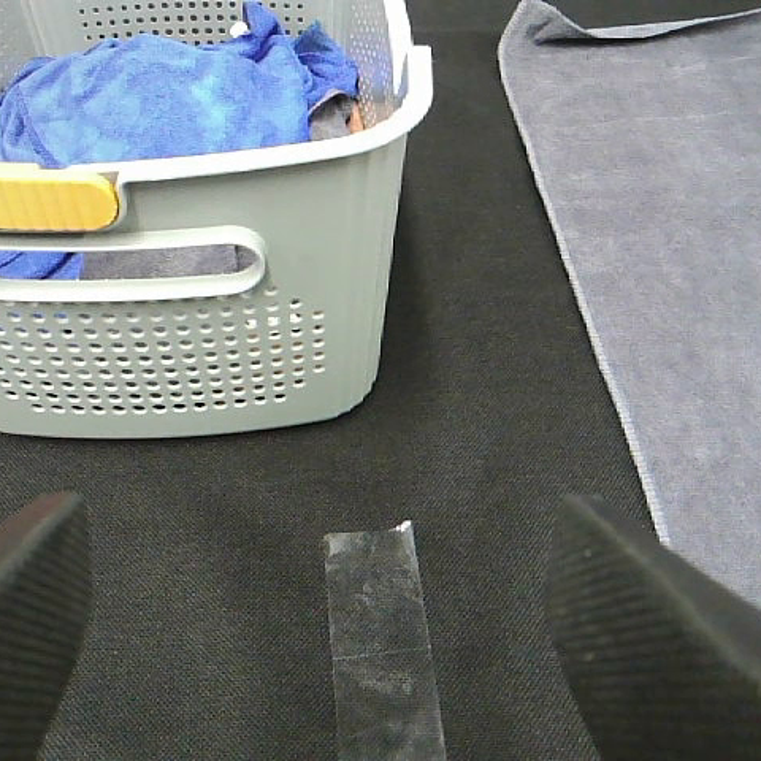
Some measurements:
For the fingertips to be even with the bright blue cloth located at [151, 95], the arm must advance 0.404m.
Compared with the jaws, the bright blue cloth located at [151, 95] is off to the left.
